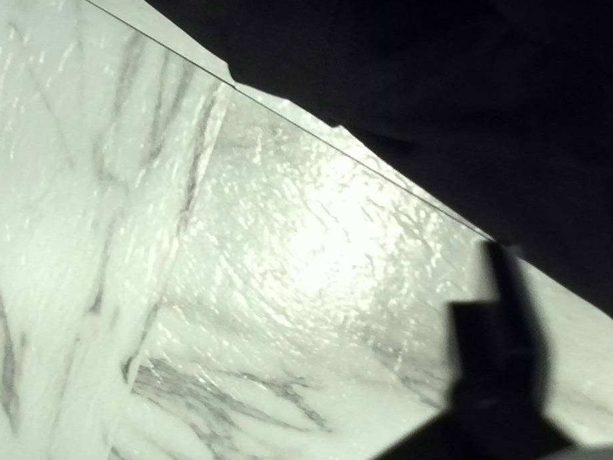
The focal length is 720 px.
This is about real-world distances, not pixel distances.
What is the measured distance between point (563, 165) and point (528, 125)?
0.046 ft

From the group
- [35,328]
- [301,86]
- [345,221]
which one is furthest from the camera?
[35,328]

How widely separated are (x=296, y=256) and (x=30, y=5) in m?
0.147

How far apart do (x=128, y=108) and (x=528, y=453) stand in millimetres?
231

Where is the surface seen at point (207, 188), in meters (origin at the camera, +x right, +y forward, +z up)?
(-0.035, 0.270, 0.015)

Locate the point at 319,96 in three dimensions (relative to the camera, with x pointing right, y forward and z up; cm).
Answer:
(0.4, 21.4, 3.9)

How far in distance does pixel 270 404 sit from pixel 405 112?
12.4 centimetres

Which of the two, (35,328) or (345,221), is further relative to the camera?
(35,328)

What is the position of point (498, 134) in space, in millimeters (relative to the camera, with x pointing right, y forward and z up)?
(52, 193, 26)

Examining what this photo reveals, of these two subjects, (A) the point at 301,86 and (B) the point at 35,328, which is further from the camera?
(B) the point at 35,328

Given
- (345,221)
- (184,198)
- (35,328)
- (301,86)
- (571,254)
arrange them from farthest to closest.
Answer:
(35,328), (184,198), (345,221), (301,86), (571,254)

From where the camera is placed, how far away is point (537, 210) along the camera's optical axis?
0.195 m

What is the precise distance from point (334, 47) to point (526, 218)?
0.072m

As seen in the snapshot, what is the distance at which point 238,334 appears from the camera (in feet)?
0.894

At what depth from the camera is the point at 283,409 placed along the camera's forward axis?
0.266 m

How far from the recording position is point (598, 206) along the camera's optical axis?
18.2 cm

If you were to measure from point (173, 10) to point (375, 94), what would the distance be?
84 mm

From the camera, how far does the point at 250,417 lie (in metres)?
0.276

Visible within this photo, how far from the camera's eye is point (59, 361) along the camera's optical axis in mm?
327

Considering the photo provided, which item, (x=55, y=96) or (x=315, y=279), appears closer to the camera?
(x=315, y=279)

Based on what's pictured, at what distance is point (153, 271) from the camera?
0.949 feet

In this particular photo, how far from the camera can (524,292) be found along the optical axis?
12.1 centimetres

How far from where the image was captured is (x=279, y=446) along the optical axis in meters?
0.270
